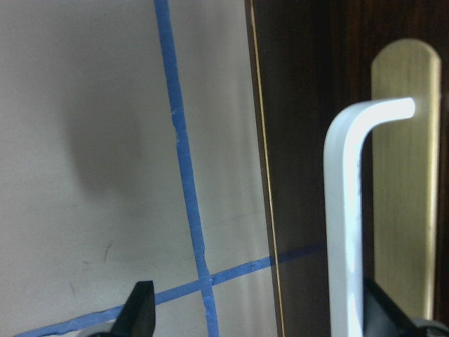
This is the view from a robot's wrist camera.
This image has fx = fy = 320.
- Would a 10cm advance of the TCP along its approach vector fall short of the drawer at pixel <308, 106>? Return a boolean.
- false
- Is the drawer at pixel <308, 106> located at the right of the gripper, in this picture? Return a boolean.
- true
